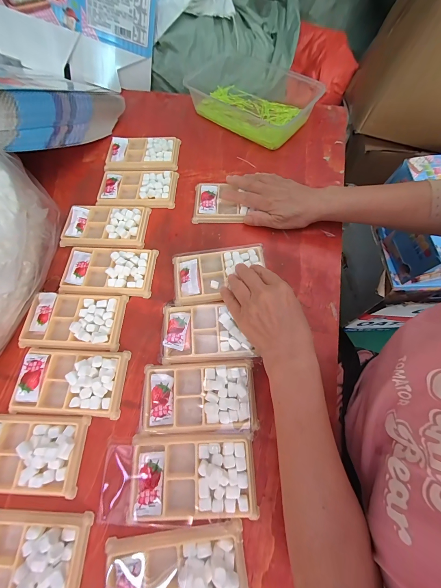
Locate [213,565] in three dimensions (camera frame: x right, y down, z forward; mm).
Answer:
(-6, 256, 228)

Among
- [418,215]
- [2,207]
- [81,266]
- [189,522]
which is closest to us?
[189,522]

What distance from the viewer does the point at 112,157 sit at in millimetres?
456

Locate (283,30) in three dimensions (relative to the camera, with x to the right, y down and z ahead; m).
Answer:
(0.166, -0.692, 0.636)

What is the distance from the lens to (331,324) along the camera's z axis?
32.9 cm

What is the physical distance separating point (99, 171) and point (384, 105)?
788 millimetres

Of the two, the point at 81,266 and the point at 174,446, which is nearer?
the point at 174,446

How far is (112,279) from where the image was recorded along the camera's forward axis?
1.166ft

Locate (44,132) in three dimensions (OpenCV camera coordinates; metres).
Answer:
(-0.282, -0.258, 0.387)

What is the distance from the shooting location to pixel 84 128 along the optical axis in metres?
0.444

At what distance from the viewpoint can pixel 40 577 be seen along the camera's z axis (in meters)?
0.229

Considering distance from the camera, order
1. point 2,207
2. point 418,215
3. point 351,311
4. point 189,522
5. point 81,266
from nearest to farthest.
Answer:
point 189,522 → point 2,207 → point 418,215 → point 81,266 → point 351,311

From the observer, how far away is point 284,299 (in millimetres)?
266

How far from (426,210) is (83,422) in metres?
0.500

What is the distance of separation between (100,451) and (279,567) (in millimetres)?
220

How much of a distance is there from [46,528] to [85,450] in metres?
0.068

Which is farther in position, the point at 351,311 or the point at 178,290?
the point at 351,311

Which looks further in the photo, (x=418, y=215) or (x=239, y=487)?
(x=418, y=215)

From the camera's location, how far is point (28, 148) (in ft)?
1.232

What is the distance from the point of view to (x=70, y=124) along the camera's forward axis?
42.0 centimetres

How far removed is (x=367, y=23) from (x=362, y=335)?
1.055 m

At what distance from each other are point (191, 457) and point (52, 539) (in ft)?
0.482

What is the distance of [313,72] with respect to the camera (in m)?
0.807
